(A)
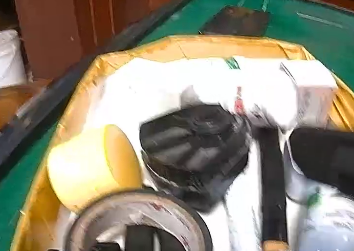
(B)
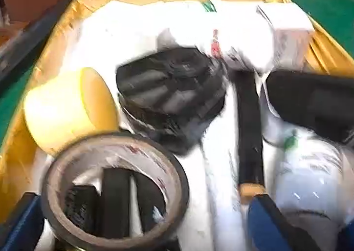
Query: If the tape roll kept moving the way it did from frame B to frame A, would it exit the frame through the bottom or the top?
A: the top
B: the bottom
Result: B: the bottom
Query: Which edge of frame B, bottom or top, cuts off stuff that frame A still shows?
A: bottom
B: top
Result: B: top
